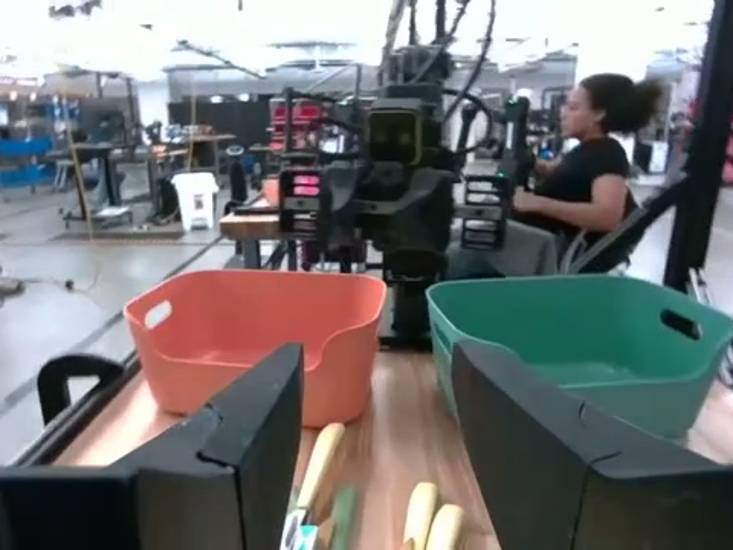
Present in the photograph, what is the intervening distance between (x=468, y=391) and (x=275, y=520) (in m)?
0.04

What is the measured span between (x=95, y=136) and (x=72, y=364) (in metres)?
5.45

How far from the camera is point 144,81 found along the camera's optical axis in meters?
5.09

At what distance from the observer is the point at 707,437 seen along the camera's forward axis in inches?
20.31

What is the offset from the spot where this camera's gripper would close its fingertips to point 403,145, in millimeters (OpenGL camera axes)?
(26, 125, -294)

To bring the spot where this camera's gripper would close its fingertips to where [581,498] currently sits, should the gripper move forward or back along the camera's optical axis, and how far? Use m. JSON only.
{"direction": "back", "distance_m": 0.048}

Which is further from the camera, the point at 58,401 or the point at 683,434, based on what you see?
the point at 58,401

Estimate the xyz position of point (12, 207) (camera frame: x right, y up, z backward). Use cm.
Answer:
(-399.1, 76.9, -531.3)

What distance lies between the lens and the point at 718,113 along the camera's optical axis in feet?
2.06

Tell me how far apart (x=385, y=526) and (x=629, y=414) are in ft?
0.86

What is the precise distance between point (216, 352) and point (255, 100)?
16.310 feet

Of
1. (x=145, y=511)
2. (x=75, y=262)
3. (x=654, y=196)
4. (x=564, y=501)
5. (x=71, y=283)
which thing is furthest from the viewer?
(x=75, y=262)

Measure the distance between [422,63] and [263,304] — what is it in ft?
1.20

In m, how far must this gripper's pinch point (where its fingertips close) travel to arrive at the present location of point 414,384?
0.52

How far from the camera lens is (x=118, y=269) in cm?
412.9

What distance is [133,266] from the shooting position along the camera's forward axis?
4171mm

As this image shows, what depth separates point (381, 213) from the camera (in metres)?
0.39

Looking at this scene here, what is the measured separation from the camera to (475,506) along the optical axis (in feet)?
1.37

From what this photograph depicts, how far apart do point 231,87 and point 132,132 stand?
1179 millimetres

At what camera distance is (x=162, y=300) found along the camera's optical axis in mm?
599

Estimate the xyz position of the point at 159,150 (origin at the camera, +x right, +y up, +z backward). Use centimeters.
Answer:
(-221.9, 133.4, -516.8)

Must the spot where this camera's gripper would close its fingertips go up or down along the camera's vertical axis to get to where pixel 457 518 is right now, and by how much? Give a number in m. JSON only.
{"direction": "down", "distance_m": 0.169}

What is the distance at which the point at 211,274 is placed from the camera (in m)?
0.65

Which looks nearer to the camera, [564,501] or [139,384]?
[564,501]

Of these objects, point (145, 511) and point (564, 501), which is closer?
point (145, 511)

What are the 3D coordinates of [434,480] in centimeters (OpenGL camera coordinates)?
(6.1, -18.6, -44.8)

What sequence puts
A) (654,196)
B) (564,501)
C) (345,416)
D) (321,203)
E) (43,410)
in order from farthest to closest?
(654,196) → (43,410) → (345,416) → (321,203) → (564,501)
